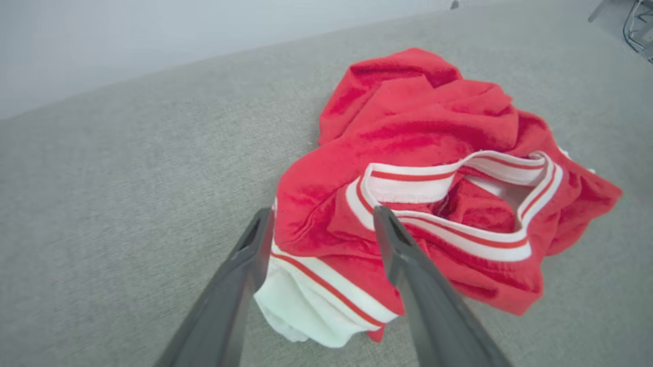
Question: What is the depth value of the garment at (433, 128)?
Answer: About 16.3 centimeters

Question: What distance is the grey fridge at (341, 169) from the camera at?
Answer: I can't find the grey fridge in this picture.

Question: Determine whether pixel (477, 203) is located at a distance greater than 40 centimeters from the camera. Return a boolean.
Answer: False

